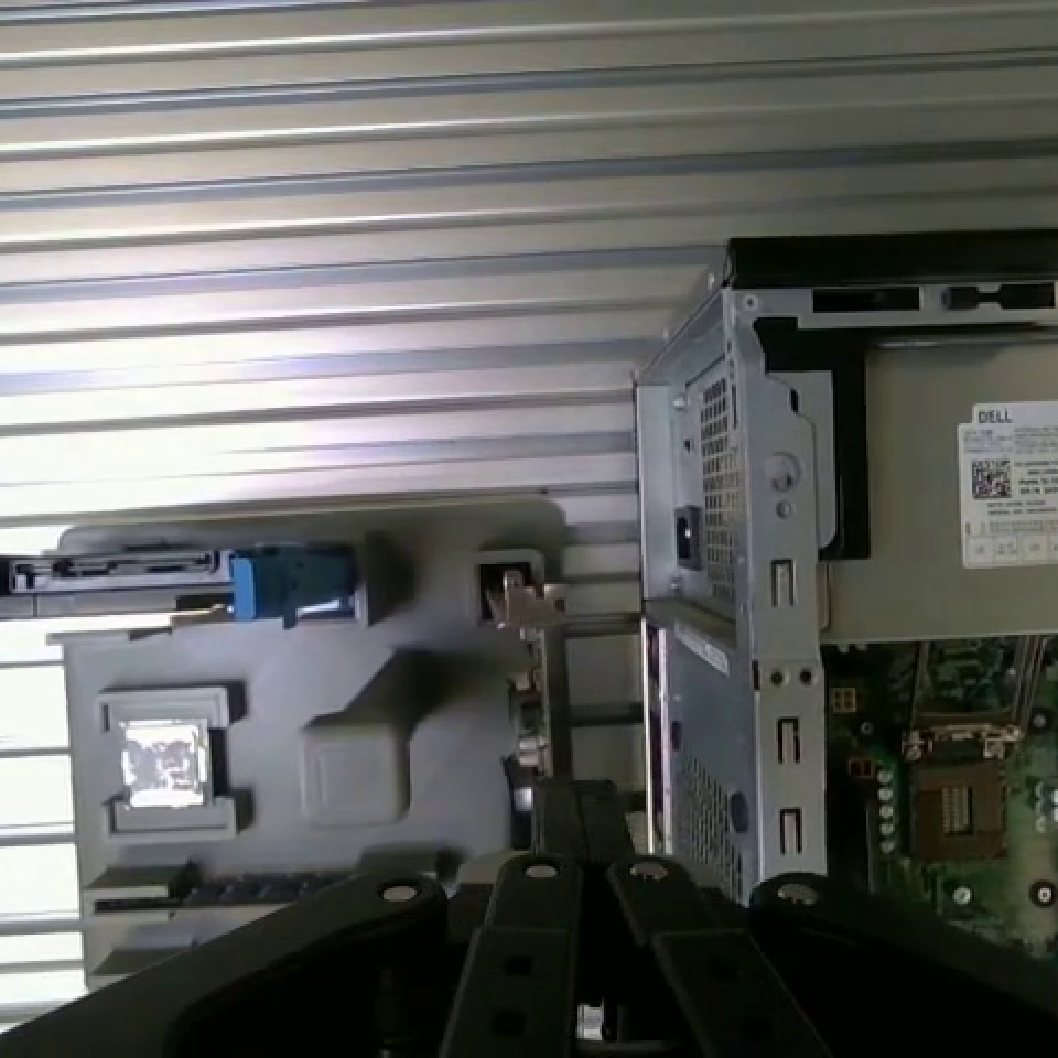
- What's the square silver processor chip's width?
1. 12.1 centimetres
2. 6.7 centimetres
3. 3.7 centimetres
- 3.
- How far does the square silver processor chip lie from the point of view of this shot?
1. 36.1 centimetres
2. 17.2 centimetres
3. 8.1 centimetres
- 1.
